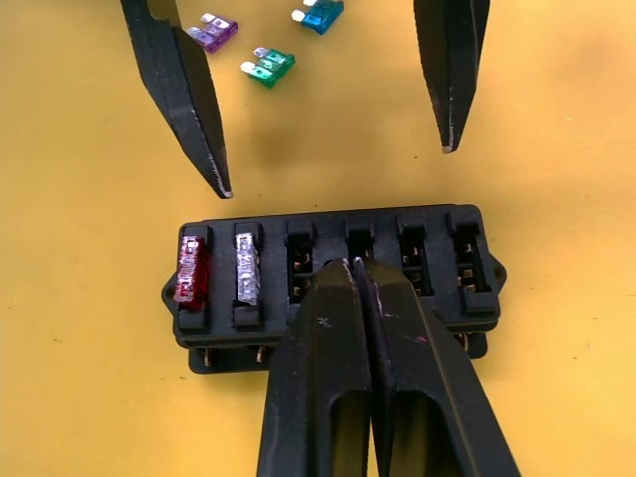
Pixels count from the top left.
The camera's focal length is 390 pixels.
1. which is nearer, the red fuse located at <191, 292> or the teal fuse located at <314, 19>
red fuse
